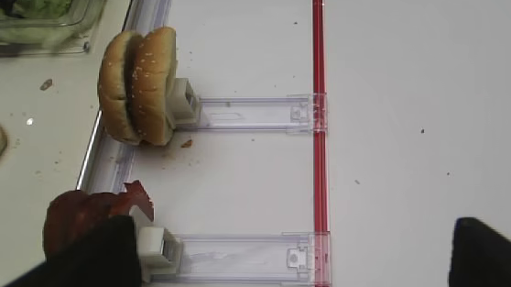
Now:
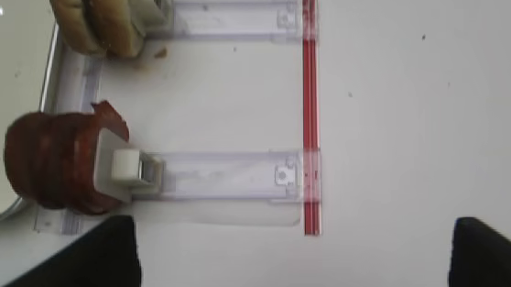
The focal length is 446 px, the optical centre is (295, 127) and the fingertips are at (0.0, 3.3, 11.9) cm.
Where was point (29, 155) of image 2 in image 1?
[66, 227]
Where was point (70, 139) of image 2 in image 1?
[104, 214]
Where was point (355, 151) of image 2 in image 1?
[363, 236]
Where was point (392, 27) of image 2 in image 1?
[394, 122]
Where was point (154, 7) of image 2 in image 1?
[185, 102]
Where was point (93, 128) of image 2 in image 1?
[125, 205]
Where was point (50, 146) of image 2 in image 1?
[84, 221]
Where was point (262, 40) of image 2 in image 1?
[277, 132]
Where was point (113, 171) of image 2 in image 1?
[138, 246]
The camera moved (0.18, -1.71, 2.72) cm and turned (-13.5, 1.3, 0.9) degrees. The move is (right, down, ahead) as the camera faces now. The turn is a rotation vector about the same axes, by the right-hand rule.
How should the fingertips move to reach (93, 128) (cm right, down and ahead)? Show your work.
In image 1: (125, 205)
Lens distortion: small
With the camera's turn undone = (125, 205) rotated by (13.5, -1.3, -0.9) degrees = (116, 102)
Shift in y = 102 - 128 = -26 px
Pixels from centre = 102 - 127 = -25 px
Depth = (focal length * move down - pixels from centre * move ahead) / shift = (446 * (-1.71) - (-25) * 2.72) / (-26) = (-762.66 - (-68)) / (-26) = -694.66 / (-26) = 26.7 cm
Right of the camera = (x - centre x) * depth / focal length = (93 - 295) * 26.7 / 446 = -12.1 cm
Down from the camera = (y - centre y) * depth / focal length = (128 - 127) * 26.7 / 446 = 0.1 cm
Offset = (right, down, depth) - fingertips = (-12.1, 0.1, 26.7) - (0.0, 3.3, 11.9) = (-12.1, -3.2, 14.8) cm
Between the fingers? no
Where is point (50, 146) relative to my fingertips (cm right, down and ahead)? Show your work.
In image 1: (84, 221)
Lens distortion: small
With the camera's turn undone = (84, 221) rotated by (13.5, -1.3, -0.9) degrees = (77, 118)
Shift in y = 118 - 146 = -28 px
Pixels from centre = 118 - 127 = -9 px
Depth = (focal length * move down - pixels from centre * move ahead) / shift = (446 * (-1.71) - (-9) * 2.72) / (-28) = (-762.66 - (-24.48)) / (-28) = -738.18 / (-28) = 26.4 cm
Right of the camera ~ -14.3 cm
Down from the camera ~ 1.1 cm
Offset = (right, down, depth) - fingertips = (-14.3, 1.1, 26.4) - (0.0, 3.3, 11.9) = (-14.3, -2.2, 14.5) cm
Between the fingers? no
